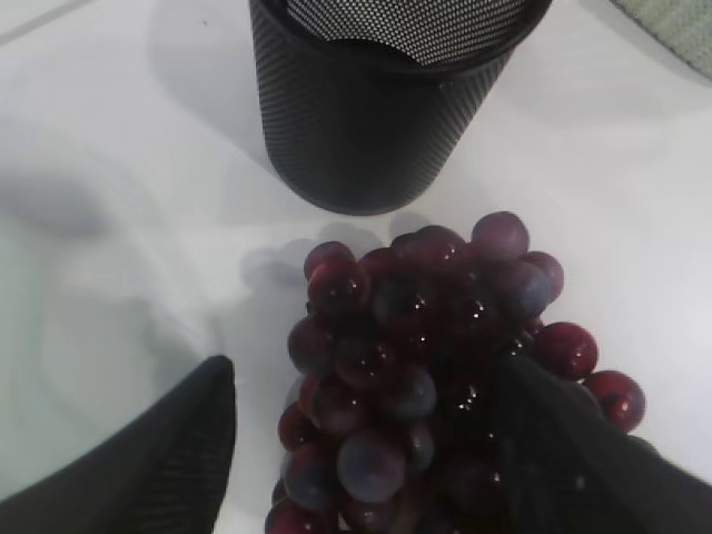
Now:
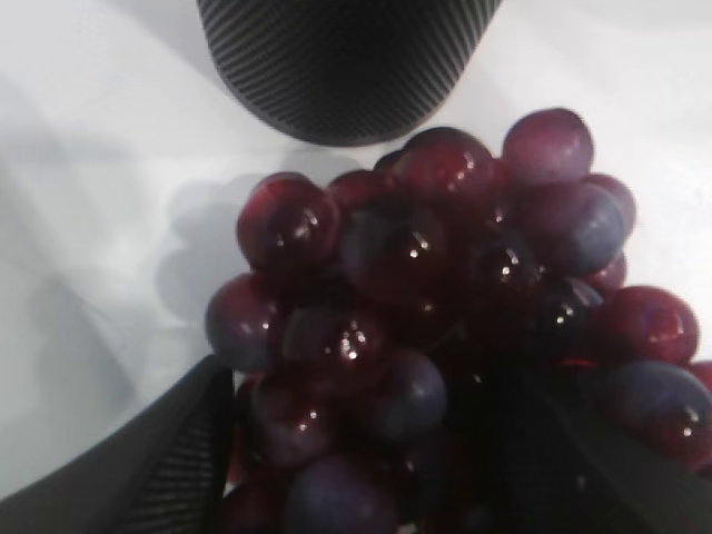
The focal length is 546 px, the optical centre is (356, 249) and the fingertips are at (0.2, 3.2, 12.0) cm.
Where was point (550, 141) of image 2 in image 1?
[500, 233]
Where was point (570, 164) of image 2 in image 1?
[513, 248]
